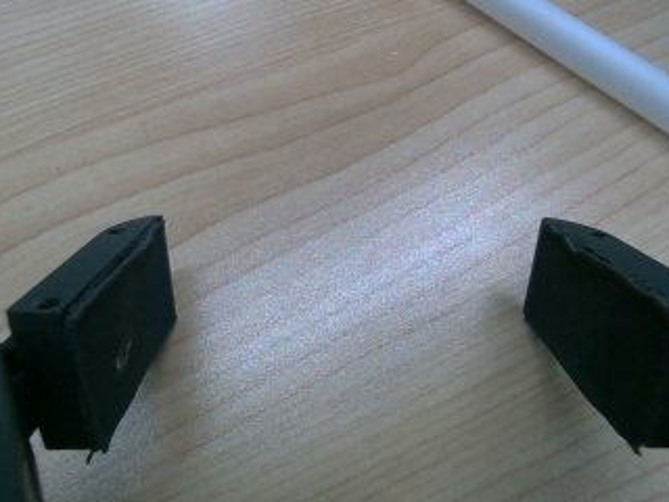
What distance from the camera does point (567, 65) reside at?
135mm

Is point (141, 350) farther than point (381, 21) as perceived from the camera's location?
No

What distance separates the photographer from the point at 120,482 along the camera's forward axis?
0.288ft

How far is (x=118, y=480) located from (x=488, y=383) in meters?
0.079

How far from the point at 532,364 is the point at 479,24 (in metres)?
0.107

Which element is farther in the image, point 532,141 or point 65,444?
point 532,141

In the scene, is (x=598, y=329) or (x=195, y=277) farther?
(x=195, y=277)

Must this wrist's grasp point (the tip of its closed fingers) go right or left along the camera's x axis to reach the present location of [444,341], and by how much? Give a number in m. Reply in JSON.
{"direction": "right", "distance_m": 0.018}

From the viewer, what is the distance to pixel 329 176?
11.9 centimetres

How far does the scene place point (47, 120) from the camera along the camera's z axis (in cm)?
12.3

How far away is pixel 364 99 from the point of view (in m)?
0.130

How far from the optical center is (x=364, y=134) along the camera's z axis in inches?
4.93

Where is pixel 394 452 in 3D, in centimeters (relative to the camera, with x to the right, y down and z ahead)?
(1.2, 4.1, 9.2)

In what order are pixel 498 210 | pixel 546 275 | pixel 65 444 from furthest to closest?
pixel 498 210, pixel 546 275, pixel 65 444

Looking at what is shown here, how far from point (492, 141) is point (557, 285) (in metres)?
0.056

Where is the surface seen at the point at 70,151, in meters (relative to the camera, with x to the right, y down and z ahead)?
(-0.071, -0.027, 0.119)

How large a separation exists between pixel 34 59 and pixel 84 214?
0.194 ft

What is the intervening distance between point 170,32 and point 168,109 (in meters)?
0.031

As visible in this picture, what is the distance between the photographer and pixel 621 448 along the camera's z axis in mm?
94

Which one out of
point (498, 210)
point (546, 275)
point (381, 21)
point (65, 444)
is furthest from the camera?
point (381, 21)

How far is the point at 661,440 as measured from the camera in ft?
0.215

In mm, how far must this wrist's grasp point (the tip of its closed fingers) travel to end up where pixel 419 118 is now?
46

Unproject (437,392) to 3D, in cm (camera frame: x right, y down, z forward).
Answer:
(2.2, 3.0, 9.8)

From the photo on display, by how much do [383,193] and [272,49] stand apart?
0.060 metres

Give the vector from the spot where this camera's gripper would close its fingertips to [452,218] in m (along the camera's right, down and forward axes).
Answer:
(0.023, -0.010, 0.003)

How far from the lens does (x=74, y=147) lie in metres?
0.120

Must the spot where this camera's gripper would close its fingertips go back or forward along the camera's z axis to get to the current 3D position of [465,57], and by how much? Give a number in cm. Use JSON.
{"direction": "forward", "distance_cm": 2.7}
